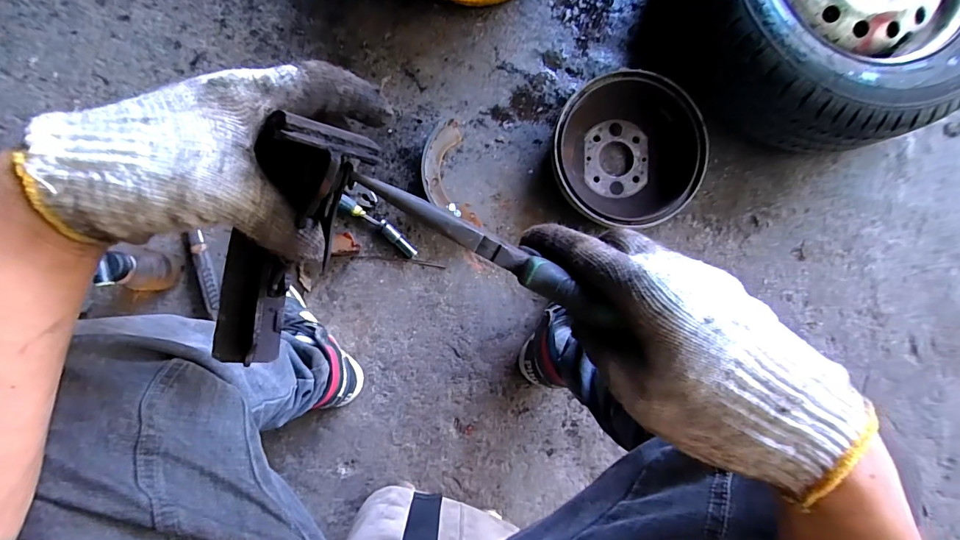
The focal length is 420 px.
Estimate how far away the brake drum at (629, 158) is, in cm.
71.2
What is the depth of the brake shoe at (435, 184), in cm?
71.0
